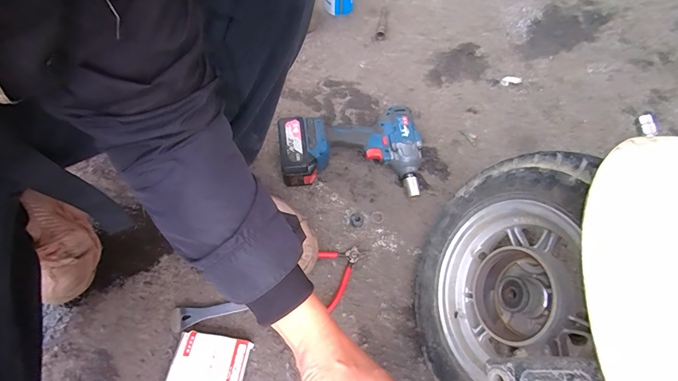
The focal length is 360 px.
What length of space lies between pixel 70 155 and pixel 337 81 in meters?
0.52

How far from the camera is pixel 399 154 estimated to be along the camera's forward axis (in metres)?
0.63

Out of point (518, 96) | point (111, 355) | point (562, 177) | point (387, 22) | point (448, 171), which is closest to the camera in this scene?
point (562, 177)

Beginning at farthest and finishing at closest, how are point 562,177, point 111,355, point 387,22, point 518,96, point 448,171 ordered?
point 387,22, point 518,96, point 448,171, point 111,355, point 562,177

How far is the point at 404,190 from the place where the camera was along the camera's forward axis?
2.190ft

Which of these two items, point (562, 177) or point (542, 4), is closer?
point (562, 177)

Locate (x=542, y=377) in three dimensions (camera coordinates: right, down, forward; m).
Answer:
(0.169, 0.155, 0.300)

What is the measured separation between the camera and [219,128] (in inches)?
12.17

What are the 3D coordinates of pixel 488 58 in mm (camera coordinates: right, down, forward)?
(326, -288, 791)

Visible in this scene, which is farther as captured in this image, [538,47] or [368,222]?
[538,47]

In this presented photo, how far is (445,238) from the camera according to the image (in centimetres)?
52.6

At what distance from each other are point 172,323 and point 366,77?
589mm

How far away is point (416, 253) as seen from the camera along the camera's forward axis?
62.0 cm

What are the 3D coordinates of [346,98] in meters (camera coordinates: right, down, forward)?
(0.015, -0.191, 0.748)

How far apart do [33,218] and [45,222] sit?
2.0 cm

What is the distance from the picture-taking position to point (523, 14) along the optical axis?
84.8 cm

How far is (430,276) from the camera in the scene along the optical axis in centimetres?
53.4

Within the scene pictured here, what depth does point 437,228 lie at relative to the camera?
1.775ft

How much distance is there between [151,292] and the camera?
1.911 ft

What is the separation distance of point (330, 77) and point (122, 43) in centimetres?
57.4

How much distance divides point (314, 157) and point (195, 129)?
0.33 m

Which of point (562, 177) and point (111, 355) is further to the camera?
point (111, 355)

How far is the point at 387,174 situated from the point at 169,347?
465 mm
